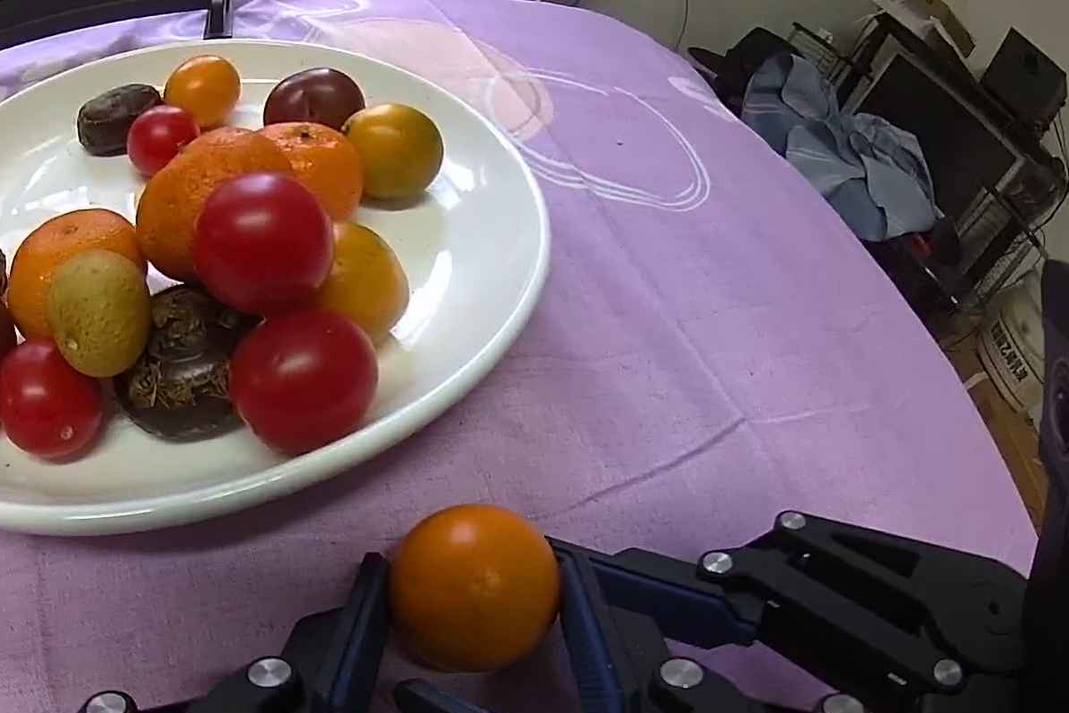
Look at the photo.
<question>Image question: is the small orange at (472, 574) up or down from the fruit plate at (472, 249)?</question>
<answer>down</answer>
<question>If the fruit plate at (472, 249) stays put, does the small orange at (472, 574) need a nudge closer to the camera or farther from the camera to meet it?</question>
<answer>farther</answer>
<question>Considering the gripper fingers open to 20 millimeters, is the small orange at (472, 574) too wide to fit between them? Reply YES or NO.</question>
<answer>YES</answer>
